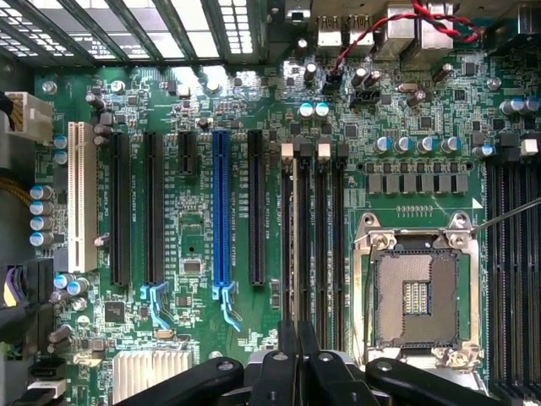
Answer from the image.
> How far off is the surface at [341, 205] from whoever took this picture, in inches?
7.8 in.
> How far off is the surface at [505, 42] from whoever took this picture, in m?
0.188 m.
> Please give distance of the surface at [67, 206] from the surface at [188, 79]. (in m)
0.107 m.
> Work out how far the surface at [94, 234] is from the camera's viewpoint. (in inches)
7.7 in.
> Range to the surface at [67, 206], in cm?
20.1 cm.
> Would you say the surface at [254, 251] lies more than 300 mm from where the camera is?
No.
